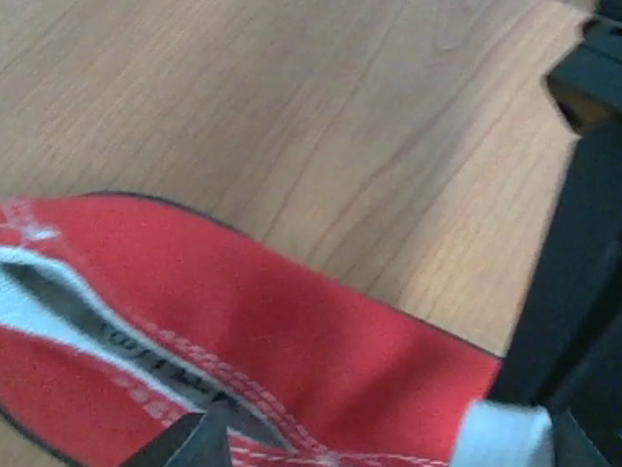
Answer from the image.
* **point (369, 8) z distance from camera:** 0.230 meters
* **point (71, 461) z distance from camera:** 0.138 meters
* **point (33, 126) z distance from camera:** 0.186 meters
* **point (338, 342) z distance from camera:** 0.154 meters
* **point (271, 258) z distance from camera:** 0.155 meters
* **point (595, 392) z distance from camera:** 0.094 meters
